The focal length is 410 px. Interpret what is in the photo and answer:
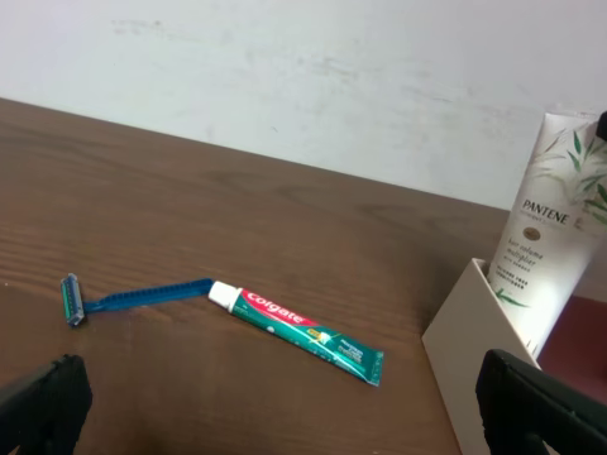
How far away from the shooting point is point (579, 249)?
0.264m

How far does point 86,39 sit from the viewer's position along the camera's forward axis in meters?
0.516

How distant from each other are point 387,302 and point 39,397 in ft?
1.168

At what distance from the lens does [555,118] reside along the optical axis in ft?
0.887

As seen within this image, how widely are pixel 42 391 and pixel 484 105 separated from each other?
0.634 meters

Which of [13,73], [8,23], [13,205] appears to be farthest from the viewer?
[13,73]

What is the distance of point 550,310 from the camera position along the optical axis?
0.272 meters

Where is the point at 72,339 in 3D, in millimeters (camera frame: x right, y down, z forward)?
(-159, 77, 270)

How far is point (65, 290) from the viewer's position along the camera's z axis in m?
0.283

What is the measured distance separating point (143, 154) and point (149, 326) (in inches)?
11.52

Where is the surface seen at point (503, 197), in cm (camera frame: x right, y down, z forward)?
(31.7, -4.7, 67.6)

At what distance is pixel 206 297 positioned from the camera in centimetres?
34.0

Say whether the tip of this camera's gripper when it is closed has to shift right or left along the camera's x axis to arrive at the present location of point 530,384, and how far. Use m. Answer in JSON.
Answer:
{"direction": "right", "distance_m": 0.050}

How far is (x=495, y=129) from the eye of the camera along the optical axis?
2.009ft

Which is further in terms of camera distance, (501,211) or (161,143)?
(501,211)

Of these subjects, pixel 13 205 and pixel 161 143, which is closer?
pixel 13 205

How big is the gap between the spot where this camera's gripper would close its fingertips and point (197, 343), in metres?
0.221

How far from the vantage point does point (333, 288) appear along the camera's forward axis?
39.7 cm

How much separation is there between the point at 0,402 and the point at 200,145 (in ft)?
1.808

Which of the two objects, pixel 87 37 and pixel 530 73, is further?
pixel 530 73

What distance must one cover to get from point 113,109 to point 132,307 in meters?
0.373

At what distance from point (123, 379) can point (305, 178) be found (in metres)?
0.390

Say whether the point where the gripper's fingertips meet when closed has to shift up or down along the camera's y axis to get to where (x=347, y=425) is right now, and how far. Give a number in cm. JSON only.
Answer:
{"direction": "down", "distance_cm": 9.9}

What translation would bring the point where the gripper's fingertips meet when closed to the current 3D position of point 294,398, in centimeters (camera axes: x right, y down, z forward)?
(0.1, 8.4, 18.8)

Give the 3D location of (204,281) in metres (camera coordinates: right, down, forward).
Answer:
(-0.086, 0.046, 0.347)

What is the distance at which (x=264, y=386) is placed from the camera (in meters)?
0.284

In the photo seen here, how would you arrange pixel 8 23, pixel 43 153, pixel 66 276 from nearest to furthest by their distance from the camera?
pixel 66 276, pixel 43 153, pixel 8 23
